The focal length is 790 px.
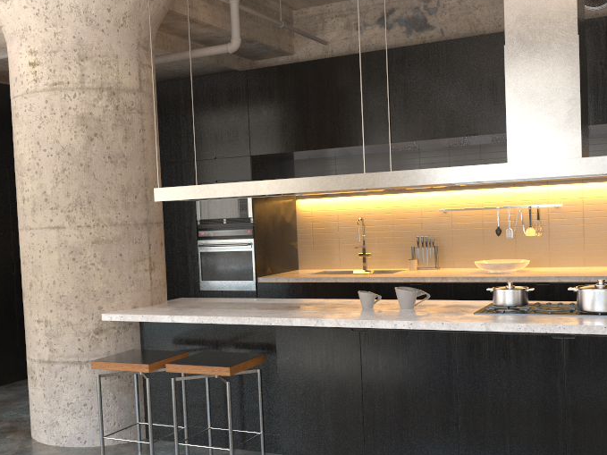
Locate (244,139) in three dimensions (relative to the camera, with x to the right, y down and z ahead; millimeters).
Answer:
(-592, -874, 7938)

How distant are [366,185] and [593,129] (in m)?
3.12

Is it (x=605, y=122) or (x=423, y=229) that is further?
(x=423, y=229)

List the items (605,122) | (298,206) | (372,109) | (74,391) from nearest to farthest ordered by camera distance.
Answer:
(74,391), (605,122), (372,109), (298,206)

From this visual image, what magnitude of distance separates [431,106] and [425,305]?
258cm

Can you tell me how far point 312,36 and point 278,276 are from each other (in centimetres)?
249

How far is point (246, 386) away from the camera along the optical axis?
5.25m

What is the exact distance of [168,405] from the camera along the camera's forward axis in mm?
5524

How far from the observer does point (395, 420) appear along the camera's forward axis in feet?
14.7

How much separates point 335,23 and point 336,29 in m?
0.07

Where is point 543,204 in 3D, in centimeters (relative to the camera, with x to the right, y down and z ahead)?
(228, -22, 775)

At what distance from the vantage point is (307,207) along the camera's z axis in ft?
28.8

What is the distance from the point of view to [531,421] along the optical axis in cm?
416

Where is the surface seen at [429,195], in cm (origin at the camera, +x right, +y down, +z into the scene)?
(128, -32, 821)

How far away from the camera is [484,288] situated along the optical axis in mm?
6999

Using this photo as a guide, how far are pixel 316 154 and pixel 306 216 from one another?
895 millimetres

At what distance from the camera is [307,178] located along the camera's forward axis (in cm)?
489

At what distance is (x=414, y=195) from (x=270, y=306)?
3.30 metres

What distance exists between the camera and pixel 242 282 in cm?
800

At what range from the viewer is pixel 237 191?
16.7 ft

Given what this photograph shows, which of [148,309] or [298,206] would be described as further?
[298,206]

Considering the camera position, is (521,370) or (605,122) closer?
(521,370)

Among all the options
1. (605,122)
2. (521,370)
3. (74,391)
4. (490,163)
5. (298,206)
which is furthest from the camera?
(298,206)
